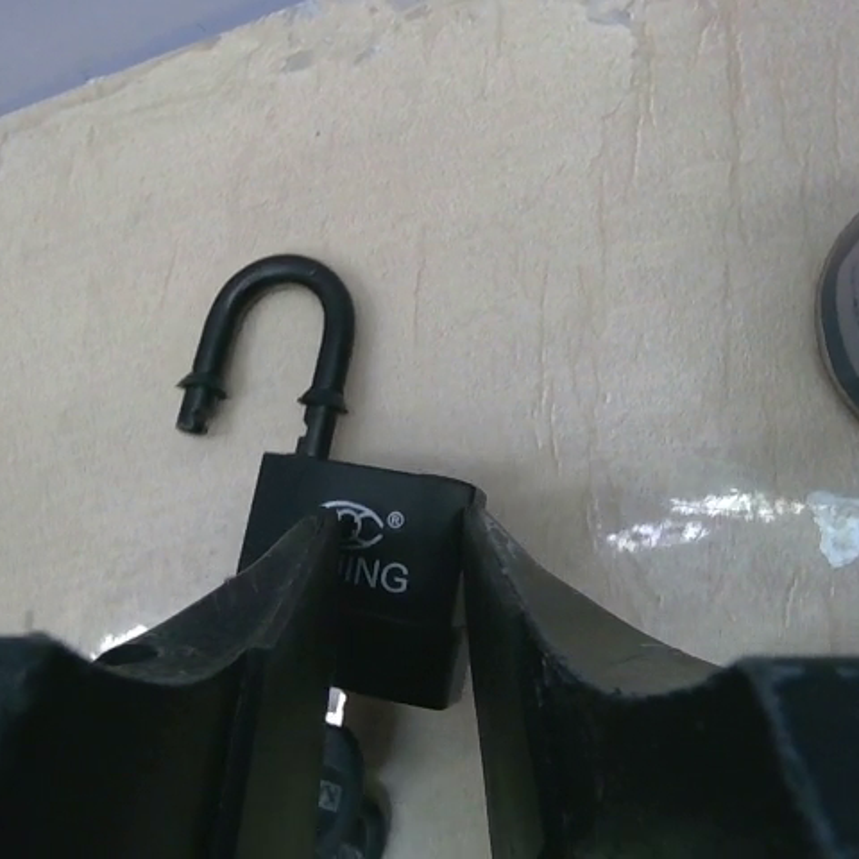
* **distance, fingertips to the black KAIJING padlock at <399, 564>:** 0.8 cm.
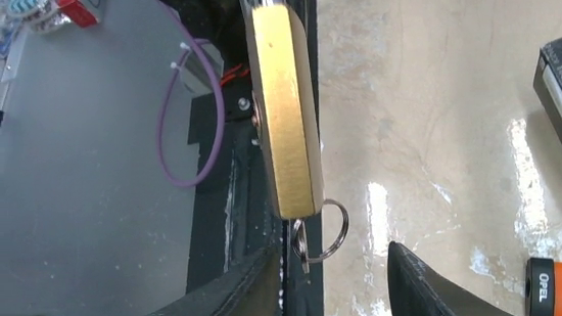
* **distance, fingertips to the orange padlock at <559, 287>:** 21.9 cm.
